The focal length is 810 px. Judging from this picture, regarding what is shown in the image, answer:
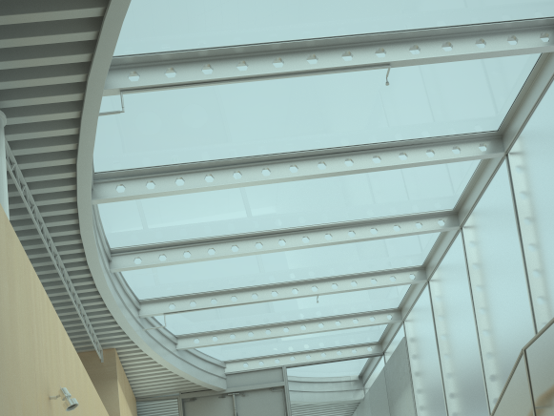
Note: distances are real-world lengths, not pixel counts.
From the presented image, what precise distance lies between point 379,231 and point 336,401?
17.0 ft

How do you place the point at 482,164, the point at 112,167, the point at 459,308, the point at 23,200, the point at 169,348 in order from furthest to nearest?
1. the point at 169,348
2. the point at 459,308
3. the point at 482,164
4. the point at 112,167
5. the point at 23,200

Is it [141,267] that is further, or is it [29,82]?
[141,267]

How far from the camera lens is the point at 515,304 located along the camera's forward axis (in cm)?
910

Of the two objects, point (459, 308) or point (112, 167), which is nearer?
point (112, 167)

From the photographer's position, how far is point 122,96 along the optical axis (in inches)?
292

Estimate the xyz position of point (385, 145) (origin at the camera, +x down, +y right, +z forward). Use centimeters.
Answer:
(-62, 116, 937)

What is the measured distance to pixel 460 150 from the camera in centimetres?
952

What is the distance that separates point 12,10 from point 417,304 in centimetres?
846

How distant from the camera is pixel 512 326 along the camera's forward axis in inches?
361

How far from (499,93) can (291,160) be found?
2190mm

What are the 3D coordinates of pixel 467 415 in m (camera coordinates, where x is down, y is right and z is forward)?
(2.64, 2.56, 10.62)

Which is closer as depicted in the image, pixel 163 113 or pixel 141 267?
pixel 163 113

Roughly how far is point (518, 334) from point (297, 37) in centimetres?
387

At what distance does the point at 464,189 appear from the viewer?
10600mm

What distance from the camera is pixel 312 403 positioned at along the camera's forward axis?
14942 millimetres

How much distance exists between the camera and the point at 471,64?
8.39 metres

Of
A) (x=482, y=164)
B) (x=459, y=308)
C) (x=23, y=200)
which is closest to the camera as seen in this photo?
(x=23, y=200)

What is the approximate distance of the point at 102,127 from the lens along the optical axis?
824 centimetres

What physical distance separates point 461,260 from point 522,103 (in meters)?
2.51

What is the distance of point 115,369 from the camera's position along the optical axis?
12.0 metres

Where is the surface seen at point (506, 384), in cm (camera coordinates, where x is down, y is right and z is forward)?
(107, 148, 513)

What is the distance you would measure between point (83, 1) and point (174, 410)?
977cm
